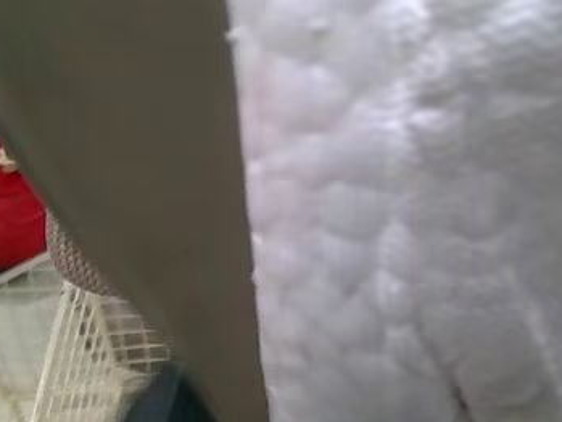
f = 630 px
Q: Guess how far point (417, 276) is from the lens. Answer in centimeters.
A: 6.1 cm
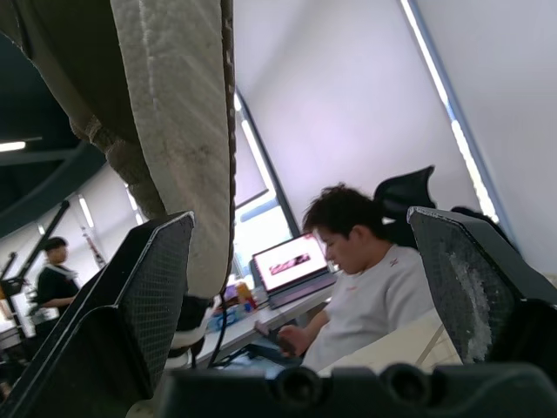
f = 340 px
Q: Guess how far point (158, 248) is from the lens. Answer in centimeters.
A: 8.0 cm
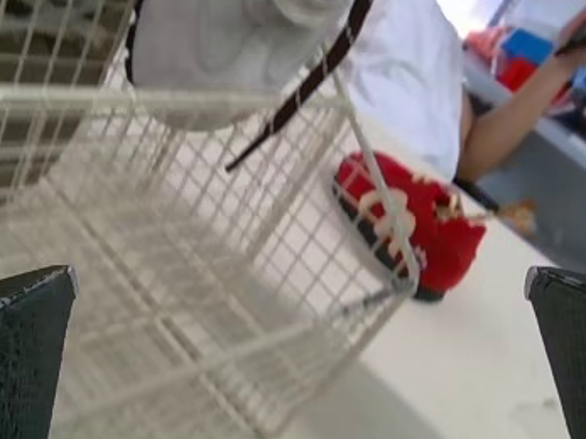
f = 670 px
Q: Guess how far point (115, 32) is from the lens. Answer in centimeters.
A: 27.1 cm
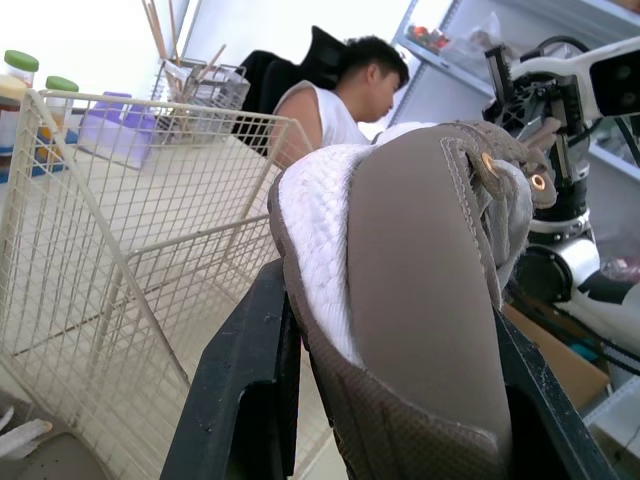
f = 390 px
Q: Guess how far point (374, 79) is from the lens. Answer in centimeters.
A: 108.0 cm
